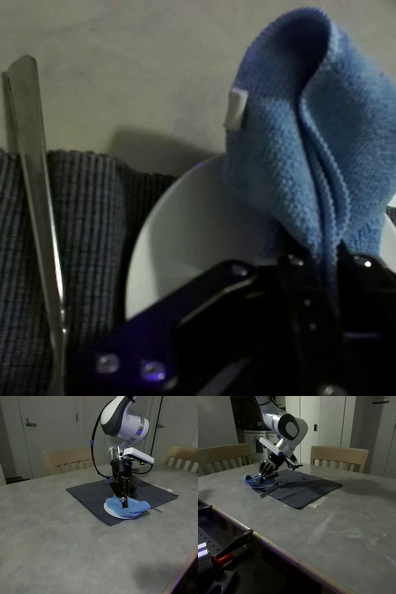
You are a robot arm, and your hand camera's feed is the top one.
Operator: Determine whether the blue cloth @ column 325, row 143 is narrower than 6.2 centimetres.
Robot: No
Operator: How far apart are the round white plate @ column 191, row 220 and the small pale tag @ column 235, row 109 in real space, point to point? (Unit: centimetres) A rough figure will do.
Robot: 5
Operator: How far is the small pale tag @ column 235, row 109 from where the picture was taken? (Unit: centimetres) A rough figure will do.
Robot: 14
